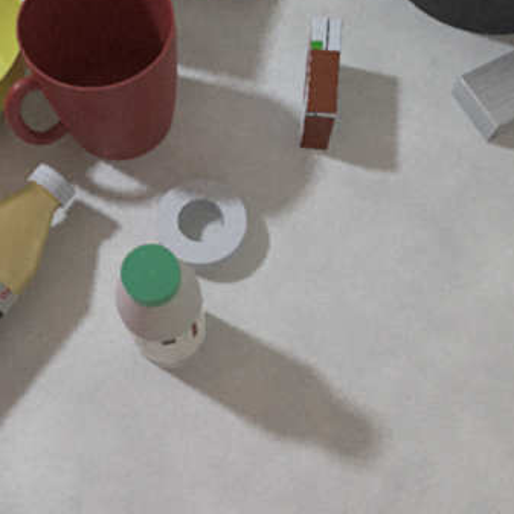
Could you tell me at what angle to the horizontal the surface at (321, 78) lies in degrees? 0°.
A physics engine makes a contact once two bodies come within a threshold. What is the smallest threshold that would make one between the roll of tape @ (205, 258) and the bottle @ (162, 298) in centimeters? 2.1 centimeters.
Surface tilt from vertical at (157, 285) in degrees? 90°.
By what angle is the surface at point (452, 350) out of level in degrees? 0°.
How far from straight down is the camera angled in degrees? 20°.
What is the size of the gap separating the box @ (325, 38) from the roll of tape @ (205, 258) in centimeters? 6.5 centimeters.
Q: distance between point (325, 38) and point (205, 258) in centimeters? 17.5 centimeters.
